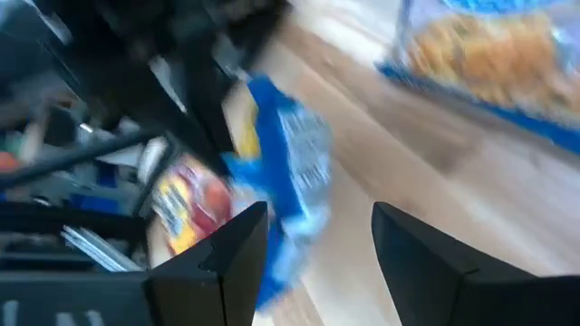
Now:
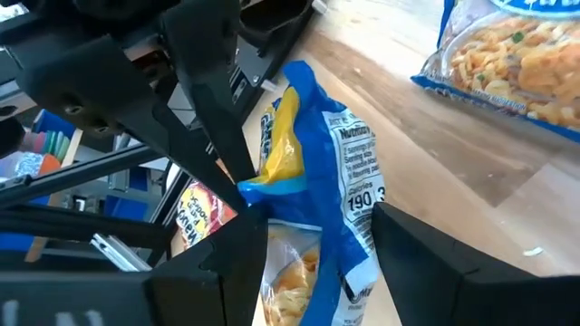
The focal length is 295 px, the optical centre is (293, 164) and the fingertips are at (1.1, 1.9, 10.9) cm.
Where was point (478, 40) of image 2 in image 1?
[431, 34]
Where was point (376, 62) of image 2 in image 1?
[345, 53]
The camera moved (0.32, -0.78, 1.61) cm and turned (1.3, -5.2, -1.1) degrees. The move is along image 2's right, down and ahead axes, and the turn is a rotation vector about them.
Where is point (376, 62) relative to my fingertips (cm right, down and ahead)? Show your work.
Same point in image 1: (345, 53)
Lens distortion: small
Corrected for the turn = (345, 53) rotated by (-1.3, 5.2, 1.1) degrees = (375, 60)
Parallax in y = 60 − 62 = -2 px, too small to triangulate
Depth ≈ 24.1 cm
Right of the camera = (x − centre x) × depth ÷ focal length = (376 − 293) × 24.1 ÷ 295 = 6.8 cm
Down from the camera = (y − centre y) × depth ÷ focal length = (62 − 164) × 24.1 ÷ 295 = -8.3 cm
From the fingertips = (right, down, depth) − fingertips = (6.8, -8.3, 24.1) − (1.1, 1.9, 10.9) = (5.7, -10.2, 13.2) cm
If I closed now, would that point be between the fingertips? no
